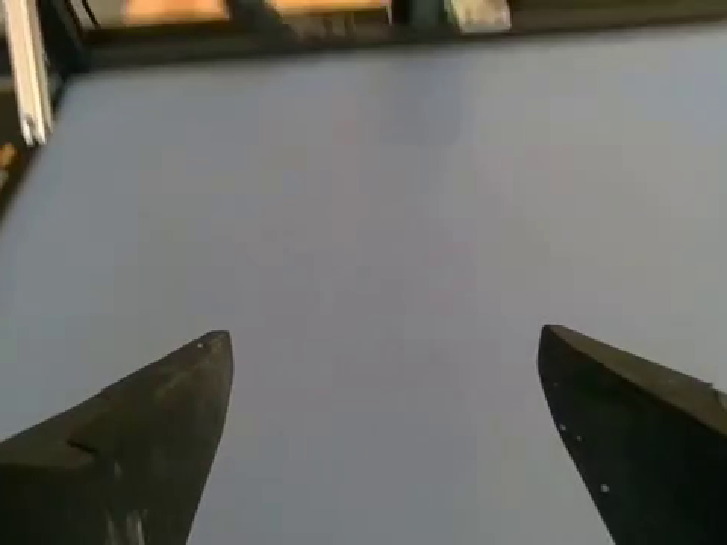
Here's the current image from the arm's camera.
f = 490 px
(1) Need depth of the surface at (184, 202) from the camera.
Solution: Approx. 14.7 in
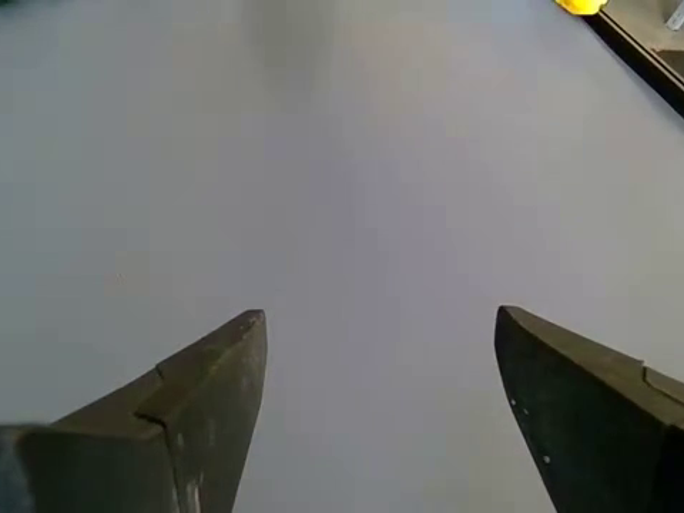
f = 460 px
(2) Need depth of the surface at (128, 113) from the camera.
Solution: Approx. 13.9 in
